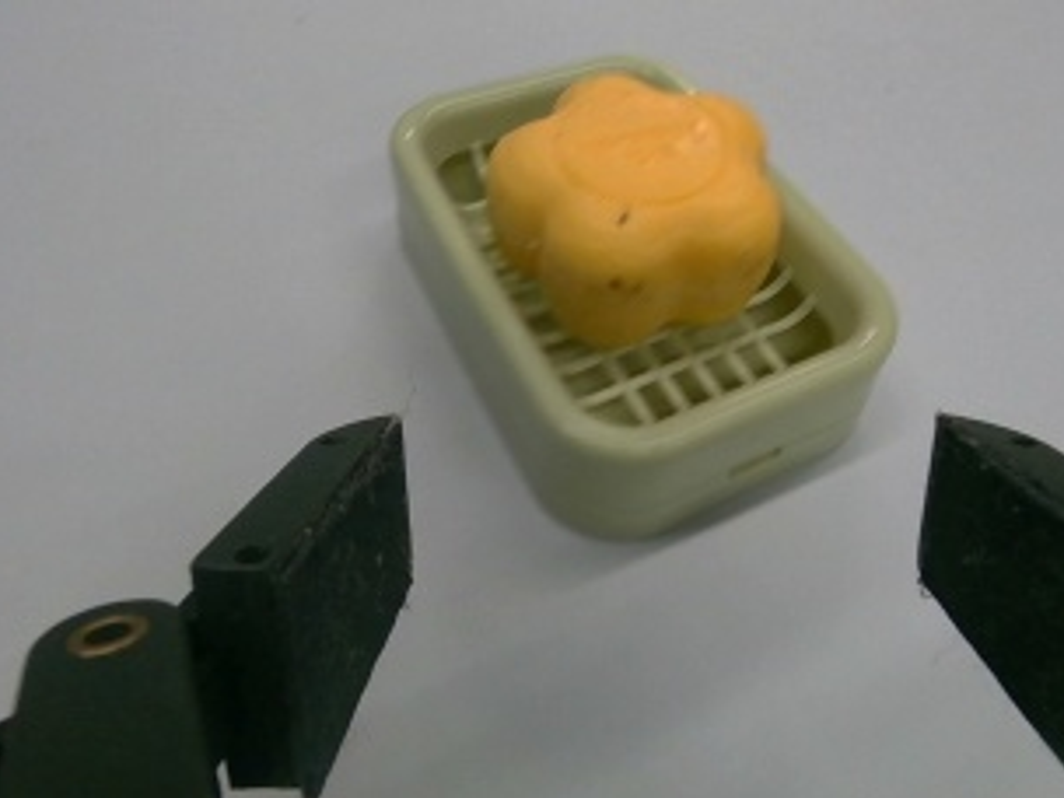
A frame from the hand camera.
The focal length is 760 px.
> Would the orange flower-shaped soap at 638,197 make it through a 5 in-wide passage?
Yes.
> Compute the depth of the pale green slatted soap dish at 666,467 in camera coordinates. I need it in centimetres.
15 cm or so.
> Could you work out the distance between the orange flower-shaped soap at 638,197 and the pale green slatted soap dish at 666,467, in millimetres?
Somewhere around 54 mm.
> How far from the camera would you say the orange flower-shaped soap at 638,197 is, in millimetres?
The depth is 150 mm.
